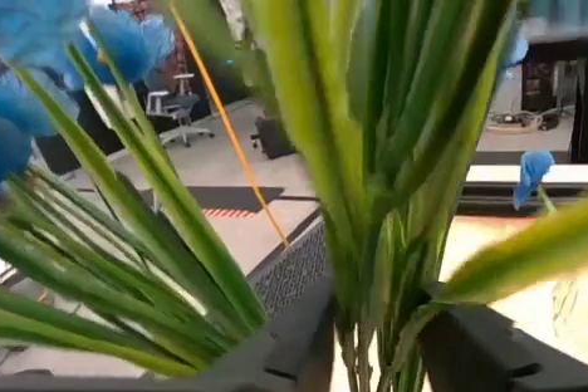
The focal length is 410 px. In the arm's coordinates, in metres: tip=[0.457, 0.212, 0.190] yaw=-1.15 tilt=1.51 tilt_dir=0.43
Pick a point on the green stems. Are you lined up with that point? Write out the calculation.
Green stems: at (376, 289)
Going straight down, the gripper lands: below the image
Offset right in the image ~ 0.001 m
Offset up in the image ~ -0.012 m, after correcting for the viewing angle (in raw pixels, the point is above the landing spot)
Image right, in the arm's axes = (cos(yaw), sin(yaw)) = (cos(-1.15), sin(-1.15)) = (0.408, -0.913)
Image up, in the arm's axes = (-sin(yaw), cos(yaw)) = (0.913, 0.408)
Move = offset right * image right + offset up * image up = 0.001 * (0.408, -0.913) + (-0.012) * (0.913, 0.408) = (-0.011, -0.006) m
New position = tip + move = (0.457, 0.212) + (-0.011, -0.006) = (0.446, 0.206) m
Length of the move = sqrt((-0.011)**2 + (-0.006)**2) = 0.013 m
Lined up (within 0.02 m)? 0.013 < 0.02, so yes
